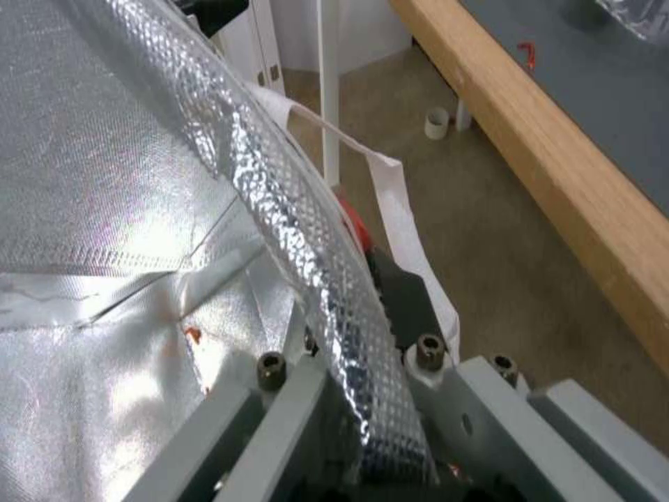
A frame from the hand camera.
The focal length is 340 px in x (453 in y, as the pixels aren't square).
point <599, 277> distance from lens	181 mm.
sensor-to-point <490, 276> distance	990 mm.
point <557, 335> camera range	896 mm.
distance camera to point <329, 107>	1001 mm.
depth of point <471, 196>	1123 mm.
